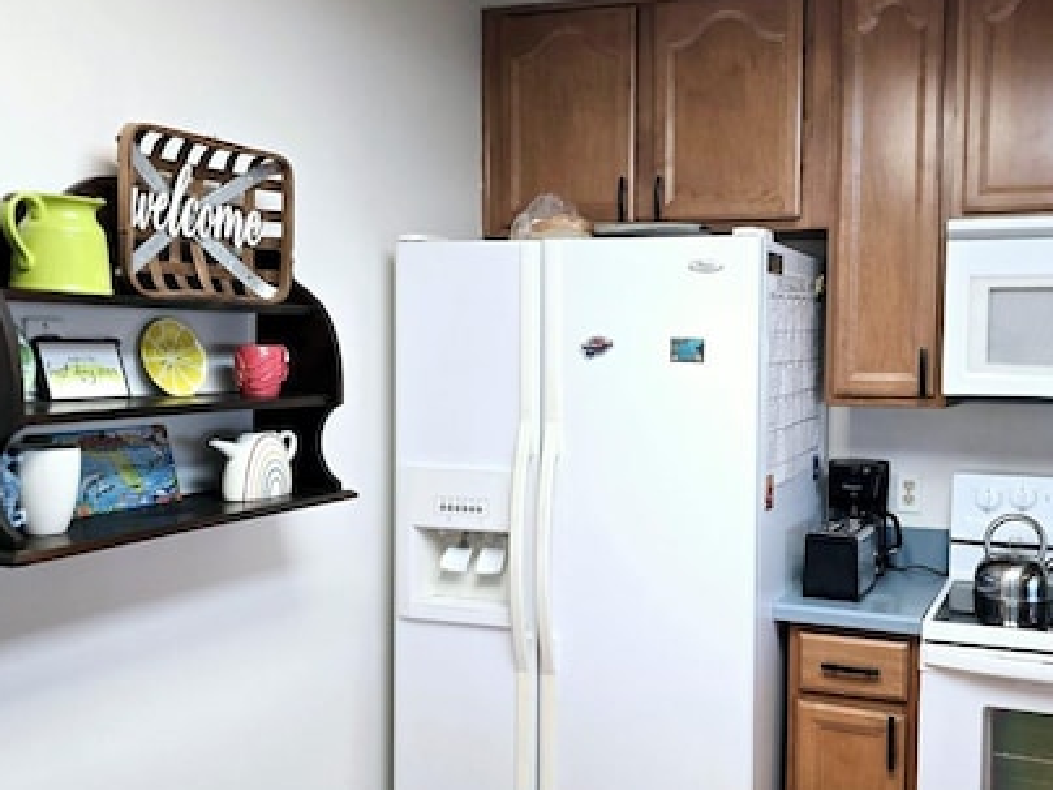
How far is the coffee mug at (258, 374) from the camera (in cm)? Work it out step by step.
Edge pixels: (233, 370), (290, 370)
True size ≈ 10.8 cm
Size in pixels = 290 - 233 = 57 px
Focal length ≈ 1120 px
Distance = focal length × true size / size in pixels = 1120 × 10.8 / 57 = 212.2 cm
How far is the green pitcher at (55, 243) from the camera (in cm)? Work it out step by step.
Edge pixels: (2, 235), (107, 235)
True size ≈ 15.7 cm
Size in pixels = 107 - 2 = 105 px
Distance = focal length × true size / size in pixels = 1120 × 15.7 / 105 = 167.5 cm
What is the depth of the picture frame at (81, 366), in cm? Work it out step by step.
Edge pixels: (39, 369), (125, 369)
True size ≈ 14.0 cm
Size in pixels = 125 - 39 = 86 px
Distance = focal length × true size / size in pixels = 1120 × 14.0 / 86 = 182.3 cm
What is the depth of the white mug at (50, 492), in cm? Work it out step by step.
Edge pixels: (49, 447), (49, 538)
True size ≈ 13.5 cm
Size in pixels = 538 - 447 = 91 px
Distance = focal length × true size / size in pixels = 1120 × 13.5 / 91 = 166.2 cm
